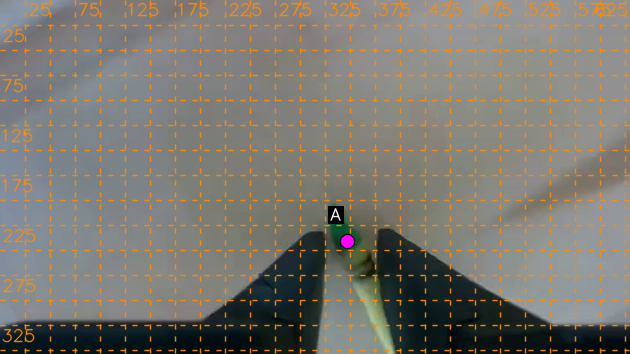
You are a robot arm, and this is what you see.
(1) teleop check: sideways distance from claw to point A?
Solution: 0.2 centimetres to the left.
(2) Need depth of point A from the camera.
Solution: 10.1 centimetres.
